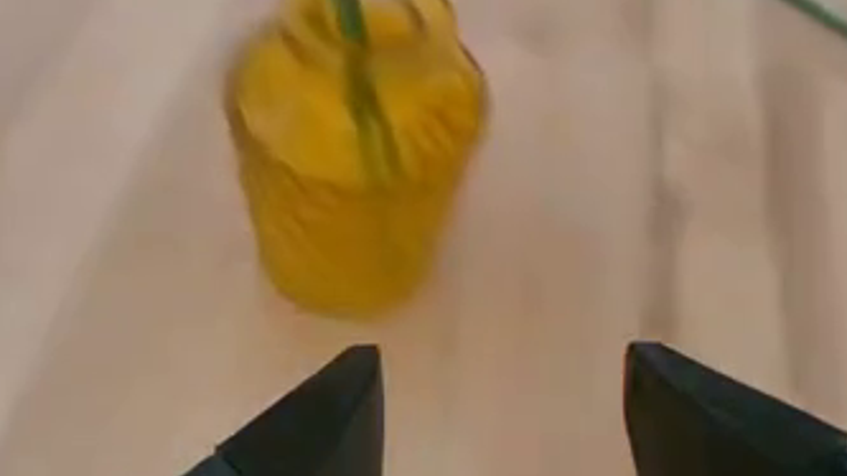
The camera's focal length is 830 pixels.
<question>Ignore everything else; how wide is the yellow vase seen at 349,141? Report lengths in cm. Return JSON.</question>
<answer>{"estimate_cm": 6.7}</answer>
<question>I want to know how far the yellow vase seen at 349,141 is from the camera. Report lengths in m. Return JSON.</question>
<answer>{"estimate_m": 0.204}</answer>
